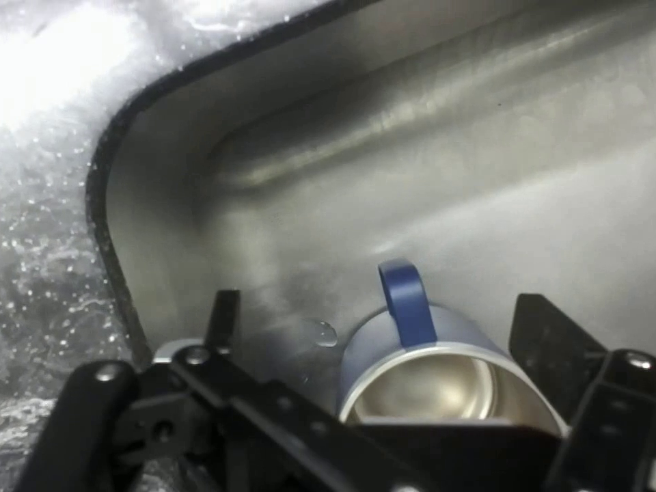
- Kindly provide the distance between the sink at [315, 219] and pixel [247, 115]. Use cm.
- About 7.1cm, straight-line.
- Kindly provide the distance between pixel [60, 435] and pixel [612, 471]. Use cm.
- About 8.8cm, straight-line.
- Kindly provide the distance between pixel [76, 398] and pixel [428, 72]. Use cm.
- About 24.0cm, straight-line.
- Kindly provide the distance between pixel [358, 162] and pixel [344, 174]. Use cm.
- About 1.0cm, straight-line.
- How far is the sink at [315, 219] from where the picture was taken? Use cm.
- Approximately 28.7cm.
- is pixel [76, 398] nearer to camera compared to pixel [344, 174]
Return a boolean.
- True
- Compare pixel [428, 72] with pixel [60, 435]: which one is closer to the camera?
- That would be pixel [60, 435].
